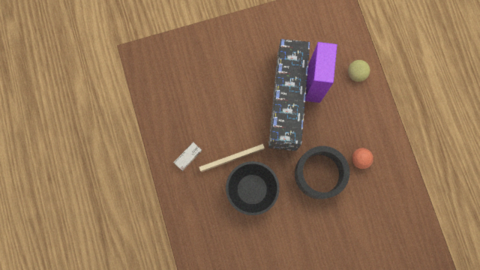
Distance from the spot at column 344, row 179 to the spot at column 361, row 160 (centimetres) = 5
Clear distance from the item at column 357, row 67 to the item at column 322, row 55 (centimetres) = 5
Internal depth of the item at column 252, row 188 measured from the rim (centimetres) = 4
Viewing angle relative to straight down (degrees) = 10
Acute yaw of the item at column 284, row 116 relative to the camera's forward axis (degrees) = 7
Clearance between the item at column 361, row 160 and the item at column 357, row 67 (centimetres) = 13
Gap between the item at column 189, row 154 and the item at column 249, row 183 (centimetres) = 8
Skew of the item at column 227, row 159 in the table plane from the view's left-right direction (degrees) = 20
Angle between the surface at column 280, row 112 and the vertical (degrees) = 90
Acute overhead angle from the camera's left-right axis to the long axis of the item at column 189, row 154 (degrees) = 47
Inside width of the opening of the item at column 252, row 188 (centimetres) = 9
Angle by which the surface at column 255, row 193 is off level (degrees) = 0
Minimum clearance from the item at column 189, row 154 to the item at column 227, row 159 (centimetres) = 2
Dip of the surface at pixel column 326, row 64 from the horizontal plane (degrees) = 0
